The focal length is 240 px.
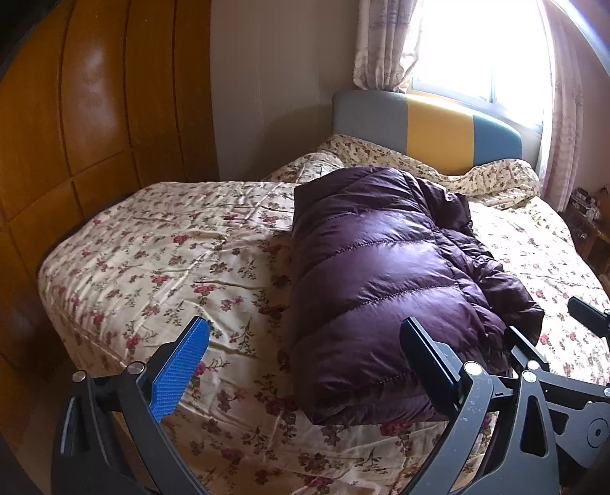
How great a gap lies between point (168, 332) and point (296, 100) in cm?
154.1

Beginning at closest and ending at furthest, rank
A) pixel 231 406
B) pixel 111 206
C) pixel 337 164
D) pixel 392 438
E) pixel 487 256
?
pixel 392 438 < pixel 231 406 < pixel 487 256 < pixel 111 206 < pixel 337 164

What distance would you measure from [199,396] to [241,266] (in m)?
0.195

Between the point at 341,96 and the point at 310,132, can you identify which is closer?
the point at 341,96

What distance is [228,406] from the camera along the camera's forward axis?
0.551 ft

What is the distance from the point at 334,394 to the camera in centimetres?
11.9

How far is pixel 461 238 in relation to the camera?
8.83 inches

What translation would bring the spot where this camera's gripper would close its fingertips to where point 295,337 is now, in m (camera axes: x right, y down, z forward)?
(-0.007, 0.030, 0.041)

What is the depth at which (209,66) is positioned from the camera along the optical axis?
1242 millimetres

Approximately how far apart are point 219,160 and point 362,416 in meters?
1.937

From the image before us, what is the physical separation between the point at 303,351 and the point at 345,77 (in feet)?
5.057

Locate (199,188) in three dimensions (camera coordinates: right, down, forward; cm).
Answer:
(-31.1, -19.0, 61.9)

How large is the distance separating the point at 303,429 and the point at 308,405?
54 mm

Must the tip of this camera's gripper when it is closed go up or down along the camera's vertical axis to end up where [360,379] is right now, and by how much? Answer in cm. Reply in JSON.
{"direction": "down", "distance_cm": 3.7}

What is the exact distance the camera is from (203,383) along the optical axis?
184 mm

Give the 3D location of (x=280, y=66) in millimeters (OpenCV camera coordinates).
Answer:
(-161, -1247, 1185)

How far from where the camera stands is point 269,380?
19.2cm

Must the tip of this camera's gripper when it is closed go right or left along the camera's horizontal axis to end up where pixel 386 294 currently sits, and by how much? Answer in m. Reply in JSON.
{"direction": "right", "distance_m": 0.057}

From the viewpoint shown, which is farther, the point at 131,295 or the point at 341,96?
the point at 341,96

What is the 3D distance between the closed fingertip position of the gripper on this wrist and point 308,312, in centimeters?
4.3

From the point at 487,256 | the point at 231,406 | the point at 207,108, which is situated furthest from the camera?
the point at 207,108

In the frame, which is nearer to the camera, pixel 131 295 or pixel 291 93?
pixel 131 295

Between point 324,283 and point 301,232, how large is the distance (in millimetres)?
107

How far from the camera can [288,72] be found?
1.201 meters

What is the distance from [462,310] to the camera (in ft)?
0.449

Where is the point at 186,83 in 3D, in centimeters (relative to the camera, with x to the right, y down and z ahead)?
(-79.3, -113.9, 110.7)

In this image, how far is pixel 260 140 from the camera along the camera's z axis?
5.001ft
